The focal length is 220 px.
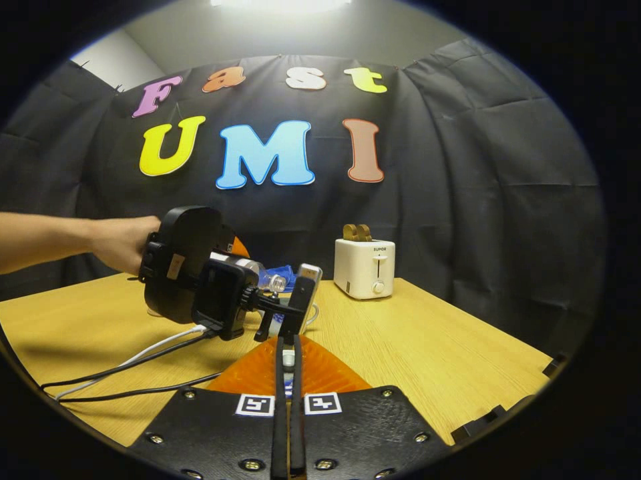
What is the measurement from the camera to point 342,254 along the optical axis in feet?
2.073

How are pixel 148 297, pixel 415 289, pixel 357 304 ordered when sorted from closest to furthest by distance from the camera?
pixel 148 297
pixel 357 304
pixel 415 289

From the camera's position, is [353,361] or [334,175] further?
[334,175]

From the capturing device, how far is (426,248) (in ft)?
2.428

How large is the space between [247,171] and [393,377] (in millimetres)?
760

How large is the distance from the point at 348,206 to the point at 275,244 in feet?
0.994

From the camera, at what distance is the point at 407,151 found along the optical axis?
765 mm

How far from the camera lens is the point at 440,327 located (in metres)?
0.339

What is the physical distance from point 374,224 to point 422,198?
0.229 meters

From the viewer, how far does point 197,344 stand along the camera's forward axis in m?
0.266

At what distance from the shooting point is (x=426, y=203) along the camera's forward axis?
0.737 meters

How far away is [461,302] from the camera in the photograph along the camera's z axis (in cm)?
62.2

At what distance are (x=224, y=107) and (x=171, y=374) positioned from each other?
1.024 m

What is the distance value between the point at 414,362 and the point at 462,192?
67.8 centimetres

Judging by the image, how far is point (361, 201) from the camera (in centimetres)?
76.2

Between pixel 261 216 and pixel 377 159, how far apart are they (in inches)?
20.05

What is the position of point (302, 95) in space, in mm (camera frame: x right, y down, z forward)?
(-45, -712, 722)

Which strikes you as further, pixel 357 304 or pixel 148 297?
pixel 357 304

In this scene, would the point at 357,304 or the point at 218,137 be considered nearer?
the point at 357,304

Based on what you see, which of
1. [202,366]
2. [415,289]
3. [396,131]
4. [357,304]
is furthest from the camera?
[396,131]

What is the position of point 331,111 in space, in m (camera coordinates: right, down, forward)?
(0.071, -0.599, 0.732)

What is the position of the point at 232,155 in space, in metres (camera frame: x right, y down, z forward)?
(-0.311, -0.357, 0.676)

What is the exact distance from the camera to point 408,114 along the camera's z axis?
749mm
